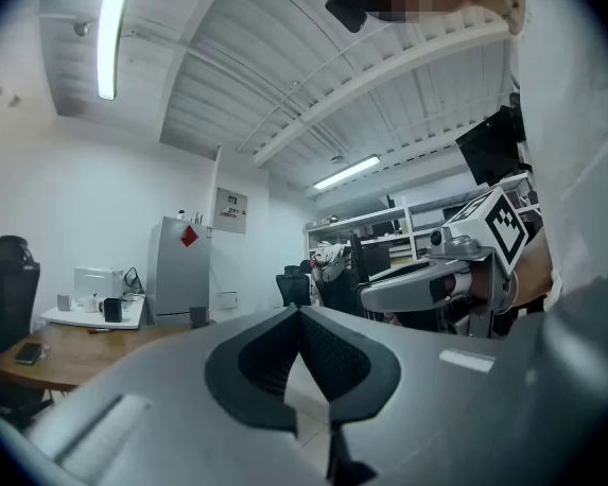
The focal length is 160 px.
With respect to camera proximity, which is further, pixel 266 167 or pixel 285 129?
pixel 266 167

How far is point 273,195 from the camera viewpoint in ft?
9.838

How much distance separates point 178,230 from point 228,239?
78.9 cm

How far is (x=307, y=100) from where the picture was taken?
1.492m

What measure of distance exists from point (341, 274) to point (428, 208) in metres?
2.201

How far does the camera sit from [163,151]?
1.545m

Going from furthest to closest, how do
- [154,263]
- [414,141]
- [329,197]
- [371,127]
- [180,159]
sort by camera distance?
[329,197]
[414,141]
[371,127]
[180,159]
[154,263]

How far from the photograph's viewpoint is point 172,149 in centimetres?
163.7

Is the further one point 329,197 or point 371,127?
point 329,197

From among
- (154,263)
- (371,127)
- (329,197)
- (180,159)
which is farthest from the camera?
(329,197)

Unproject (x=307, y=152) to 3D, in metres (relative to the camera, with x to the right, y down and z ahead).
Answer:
(0.061, -1.546, 2.474)

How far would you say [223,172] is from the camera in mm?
2034

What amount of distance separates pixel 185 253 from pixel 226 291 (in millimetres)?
809

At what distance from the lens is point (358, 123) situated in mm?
1857

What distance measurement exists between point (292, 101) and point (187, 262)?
2109 millimetres

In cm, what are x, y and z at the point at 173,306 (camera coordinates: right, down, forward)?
(-112.2, 56.9, 111.4)

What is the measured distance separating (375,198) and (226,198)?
3185 millimetres

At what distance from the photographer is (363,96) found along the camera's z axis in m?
1.408

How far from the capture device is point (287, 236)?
10.291ft

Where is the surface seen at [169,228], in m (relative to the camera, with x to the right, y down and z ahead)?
(-1.186, -0.109, 1.152)

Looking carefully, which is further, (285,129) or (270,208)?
(270,208)

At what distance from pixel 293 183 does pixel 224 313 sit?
291.3cm

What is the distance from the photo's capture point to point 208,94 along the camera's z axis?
1.216 meters
